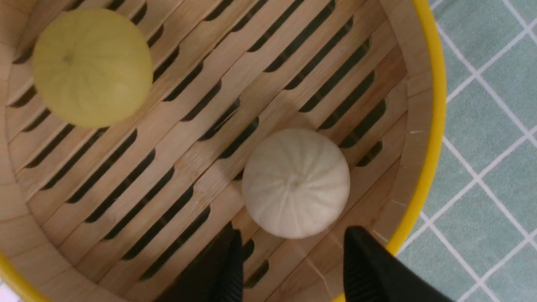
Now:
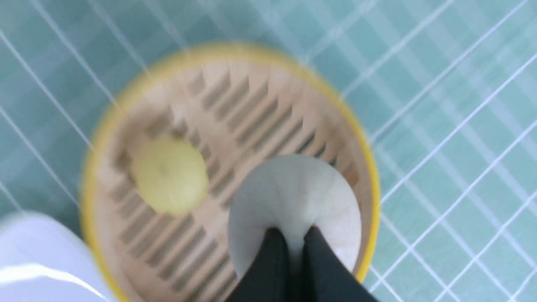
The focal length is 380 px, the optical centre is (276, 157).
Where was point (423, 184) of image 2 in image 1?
[506, 82]
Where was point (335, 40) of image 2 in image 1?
out of view
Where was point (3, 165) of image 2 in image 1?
out of view
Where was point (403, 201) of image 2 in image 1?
[472, 108]
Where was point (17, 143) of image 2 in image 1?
out of view
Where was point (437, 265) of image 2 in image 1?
[516, 202]
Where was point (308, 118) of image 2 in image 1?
out of view
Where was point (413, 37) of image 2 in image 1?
out of view
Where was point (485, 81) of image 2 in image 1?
out of view
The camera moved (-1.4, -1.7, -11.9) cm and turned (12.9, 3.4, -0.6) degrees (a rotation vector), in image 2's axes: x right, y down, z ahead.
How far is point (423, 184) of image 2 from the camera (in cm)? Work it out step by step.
Same point in image 1: (506, 82)
Lens distortion: small
With the camera's turn undone = (506, 82) rotated by (-12.9, -3.4, 0.6) degrees = (473, 172)
Shift in x = 473 − 423 = 50 px
Pixels from centre = 473 − 276 = 197 px
Depth = (focal length × move right − pixels from centre × move ahead) ÷ shift = (380 × (-1.4) − 197 × (-11.9)) ÷ 50 = (-532 − (-2344.3)) ÷ 50 = 1812.3 ÷ 50 = 36.2 cm
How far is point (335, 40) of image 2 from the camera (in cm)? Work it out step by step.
Same point in image 1: out of view, so can't triangulate
Depth ≈ 37.2 cm
